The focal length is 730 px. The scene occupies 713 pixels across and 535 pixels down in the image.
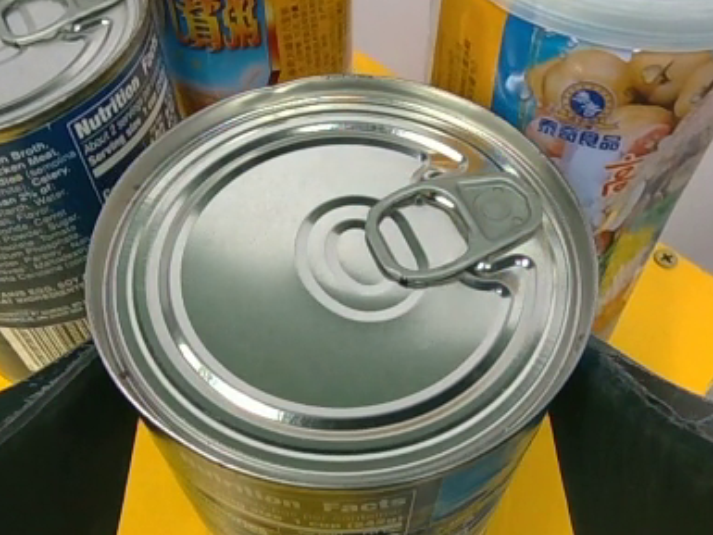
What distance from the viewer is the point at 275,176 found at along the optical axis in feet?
0.420

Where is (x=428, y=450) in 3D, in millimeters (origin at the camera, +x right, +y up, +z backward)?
(10, -26, -103)

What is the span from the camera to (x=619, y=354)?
0.124m

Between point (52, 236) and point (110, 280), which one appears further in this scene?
point (52, 236)

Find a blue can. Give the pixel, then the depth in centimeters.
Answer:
(345, 298), 11.6 centimeters

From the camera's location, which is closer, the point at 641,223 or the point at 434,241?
the point at 434,241

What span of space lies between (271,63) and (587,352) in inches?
5.39

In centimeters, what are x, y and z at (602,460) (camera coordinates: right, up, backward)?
(3.9, -3.1, -11.5)

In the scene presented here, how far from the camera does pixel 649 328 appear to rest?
242 mm

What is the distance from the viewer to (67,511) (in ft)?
0.346

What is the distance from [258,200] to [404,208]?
25 mm

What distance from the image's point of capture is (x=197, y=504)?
0.452 ft

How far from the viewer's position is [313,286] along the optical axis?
117 mm

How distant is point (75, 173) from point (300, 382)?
8.1cm

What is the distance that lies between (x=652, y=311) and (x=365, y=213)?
158 mm

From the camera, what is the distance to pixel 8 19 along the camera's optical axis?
0.543 ft

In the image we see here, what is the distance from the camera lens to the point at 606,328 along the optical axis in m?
0.220
